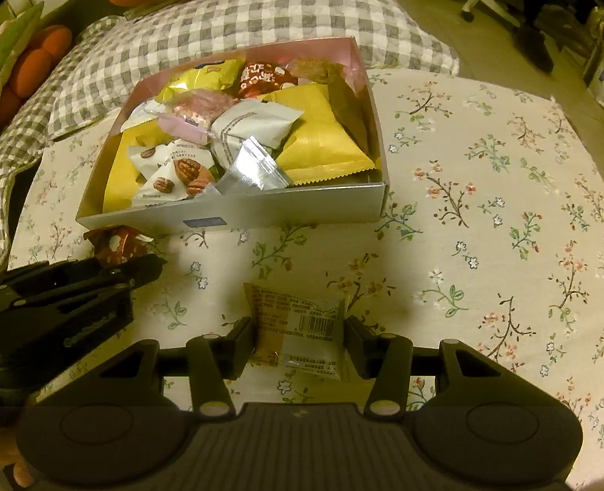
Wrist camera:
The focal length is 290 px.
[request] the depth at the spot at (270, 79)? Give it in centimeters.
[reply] 24.2 cm
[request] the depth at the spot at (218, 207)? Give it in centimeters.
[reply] 18.1 cm
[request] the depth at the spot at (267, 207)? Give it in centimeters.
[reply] 18.4 cm
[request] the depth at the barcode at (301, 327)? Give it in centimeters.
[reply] 13.7 cm
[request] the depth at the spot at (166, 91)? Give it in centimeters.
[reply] 23.4 cm
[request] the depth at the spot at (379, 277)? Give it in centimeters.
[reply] 18.8 cm
